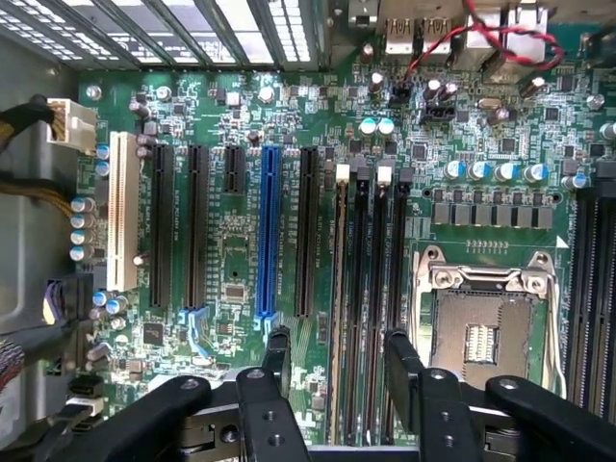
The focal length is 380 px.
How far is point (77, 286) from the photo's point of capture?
0.205 metres

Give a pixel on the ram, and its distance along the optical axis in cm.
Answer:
(339, 269), 20.3 cm

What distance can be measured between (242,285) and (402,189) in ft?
0.330

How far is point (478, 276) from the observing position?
0.196 metres

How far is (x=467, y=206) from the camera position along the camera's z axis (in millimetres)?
193

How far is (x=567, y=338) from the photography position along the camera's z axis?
19.6 centimetres

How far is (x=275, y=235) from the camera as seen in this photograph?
0.669ft

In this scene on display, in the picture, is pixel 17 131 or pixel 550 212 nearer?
pixel 17 131

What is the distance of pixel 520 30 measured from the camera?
163mm

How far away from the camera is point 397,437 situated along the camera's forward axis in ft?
0.673

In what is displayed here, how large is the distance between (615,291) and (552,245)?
0.125 feet

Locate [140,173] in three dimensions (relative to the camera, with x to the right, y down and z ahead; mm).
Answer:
(-94, -35, 212)

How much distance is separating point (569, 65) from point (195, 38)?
7.37 inches

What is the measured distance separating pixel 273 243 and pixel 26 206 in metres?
0.128

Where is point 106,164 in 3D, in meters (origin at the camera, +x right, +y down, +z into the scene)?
(-0.110, -0.039, 0.207)

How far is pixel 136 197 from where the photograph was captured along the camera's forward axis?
210 millimetres

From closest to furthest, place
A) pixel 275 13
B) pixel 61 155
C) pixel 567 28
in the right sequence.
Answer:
pixel 275 13 < pixel 567 28 < pixel 61 155

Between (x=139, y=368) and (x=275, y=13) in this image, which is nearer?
(x=275, y=13)

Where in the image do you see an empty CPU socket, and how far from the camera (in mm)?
(481, 332), 199 mm
